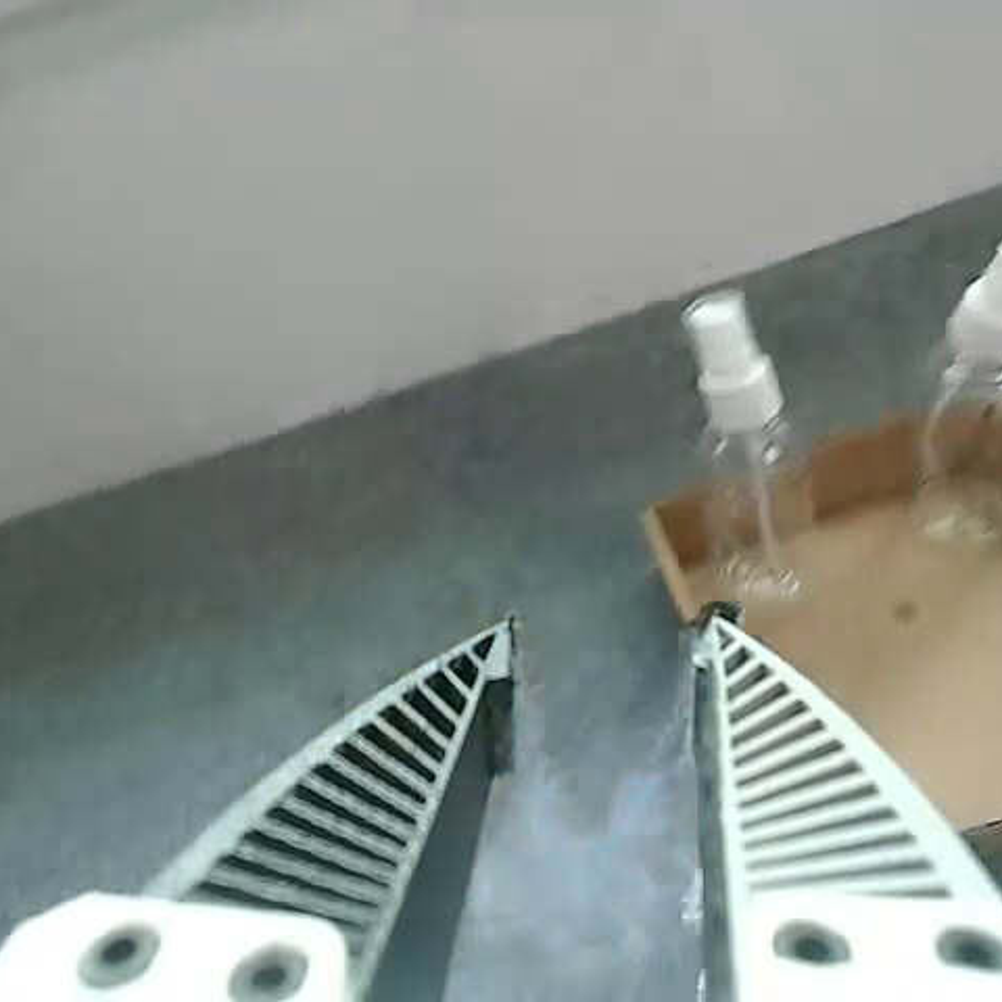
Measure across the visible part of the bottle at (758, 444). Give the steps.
Real span ≈ 3.1 cm
Edges: (704, 451), (793, 441)
Apparent span = √((793 - 704)² + (451 - 441)²) = 90 px
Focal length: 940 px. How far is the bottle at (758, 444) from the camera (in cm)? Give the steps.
Distance = focal length · real span / apparent span = 940 · 3.1 / 90 = 32.4 cm
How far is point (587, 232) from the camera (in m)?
0.473
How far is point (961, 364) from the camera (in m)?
0.312
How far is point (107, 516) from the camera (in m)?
0.502
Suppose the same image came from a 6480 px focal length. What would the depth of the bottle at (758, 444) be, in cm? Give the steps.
Distance = focal length · real span / apparent span = 6480 · 3.1 / 90 = 223.2 cm
